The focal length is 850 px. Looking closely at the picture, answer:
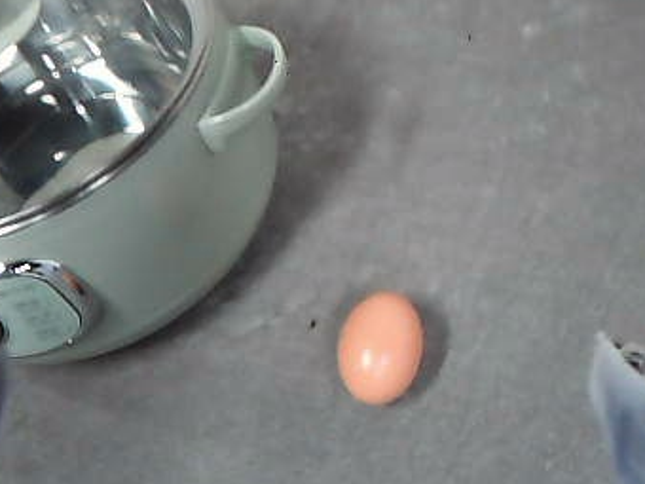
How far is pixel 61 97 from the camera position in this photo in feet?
1.776

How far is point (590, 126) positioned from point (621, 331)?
0.135 meters

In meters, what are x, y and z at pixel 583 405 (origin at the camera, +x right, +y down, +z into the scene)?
(0.125, 0.078, 0.416)

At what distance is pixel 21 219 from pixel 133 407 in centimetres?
13.7

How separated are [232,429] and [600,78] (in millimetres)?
302

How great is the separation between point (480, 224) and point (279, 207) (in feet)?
0.408

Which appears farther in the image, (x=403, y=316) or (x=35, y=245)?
(x=403, y=316)

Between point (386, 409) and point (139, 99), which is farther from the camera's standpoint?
point (139, 99)

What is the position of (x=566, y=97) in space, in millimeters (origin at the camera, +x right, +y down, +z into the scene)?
(149, -88, 520)

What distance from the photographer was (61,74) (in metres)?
0.528

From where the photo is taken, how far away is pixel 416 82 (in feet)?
1.829

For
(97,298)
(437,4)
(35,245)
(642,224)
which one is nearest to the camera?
(35,245)

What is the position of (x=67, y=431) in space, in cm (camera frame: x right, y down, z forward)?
(-14.0, 10.4, 47.6)

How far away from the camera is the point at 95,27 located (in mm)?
505

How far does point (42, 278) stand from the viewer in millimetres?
404

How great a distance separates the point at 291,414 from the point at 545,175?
19.8 cm

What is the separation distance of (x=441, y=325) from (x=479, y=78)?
0.585ft

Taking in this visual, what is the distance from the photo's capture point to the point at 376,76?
0.570 metres

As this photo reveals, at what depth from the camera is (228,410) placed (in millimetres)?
460

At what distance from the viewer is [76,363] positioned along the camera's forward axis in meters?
0.499

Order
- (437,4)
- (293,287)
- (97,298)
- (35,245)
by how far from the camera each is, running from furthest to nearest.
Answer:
(437,4)
(293,287)
(97,298)
(35,245)

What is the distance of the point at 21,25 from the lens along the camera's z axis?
0.426 m

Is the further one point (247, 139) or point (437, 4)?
point (437, 4)
